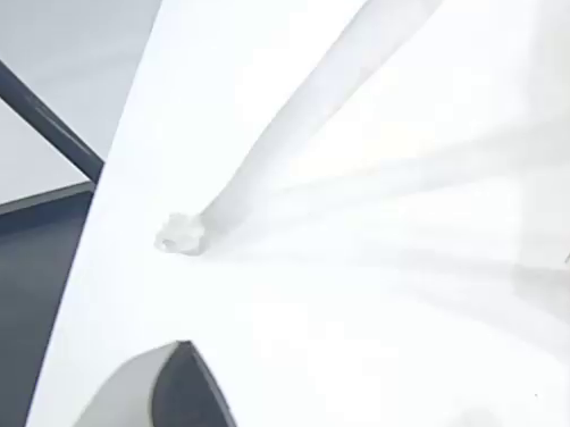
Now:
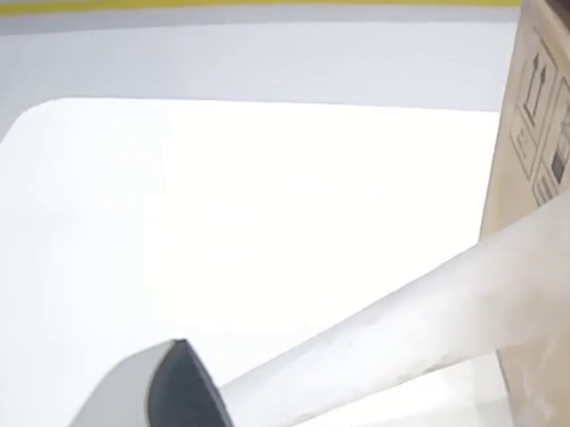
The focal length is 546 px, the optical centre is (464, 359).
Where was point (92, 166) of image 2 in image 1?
out of view
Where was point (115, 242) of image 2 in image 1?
[274, 42]
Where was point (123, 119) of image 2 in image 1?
out of view
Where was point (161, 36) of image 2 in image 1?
out of view
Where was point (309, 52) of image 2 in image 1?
out of view
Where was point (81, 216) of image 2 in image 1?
[244, 24]
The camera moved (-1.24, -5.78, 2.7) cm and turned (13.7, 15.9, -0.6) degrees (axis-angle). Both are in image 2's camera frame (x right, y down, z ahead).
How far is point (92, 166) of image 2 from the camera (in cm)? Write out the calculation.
Match in image 1: out of view, so can't triangulate
Depth ≈ 35.3 cm
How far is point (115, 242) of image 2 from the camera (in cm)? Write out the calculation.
Match in image 1: (274, 42)
Lens distortion: too large to triangulate
Depth ≈ 31.8 cm
